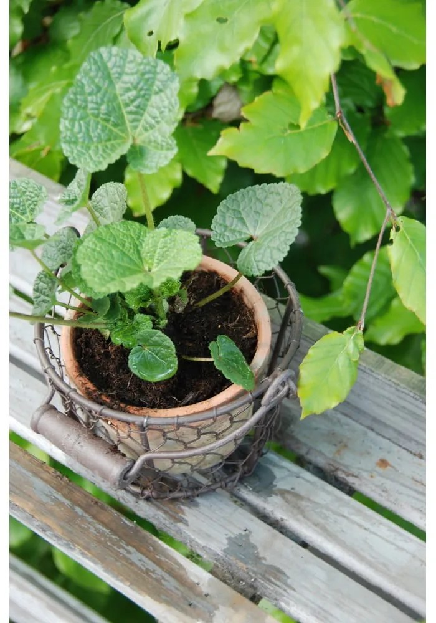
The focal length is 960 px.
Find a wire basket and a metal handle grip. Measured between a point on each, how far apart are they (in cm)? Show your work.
Wire basket: pixel (175, 437), depth ≈ 63.8 cm
Metal handle grip: pixel (81, 445), depth ≈ 62.4 cm
Offset across the image ≈ 6.0 cm
Depth offset = 63.8 - 62.4 = 1.4 cm
Distance = sqrt(offset across the image^2 + depth offset^2) = sqrt(6.0^2 + 1.4^2) = 6.2 cm
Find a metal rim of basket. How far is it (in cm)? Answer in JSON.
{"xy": [202, 415], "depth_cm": 60.8}
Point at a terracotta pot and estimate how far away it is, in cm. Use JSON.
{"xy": [182, 432], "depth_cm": 63.3}
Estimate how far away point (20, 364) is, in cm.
78.3
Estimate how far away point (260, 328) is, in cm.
67.1
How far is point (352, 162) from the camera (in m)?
0.859
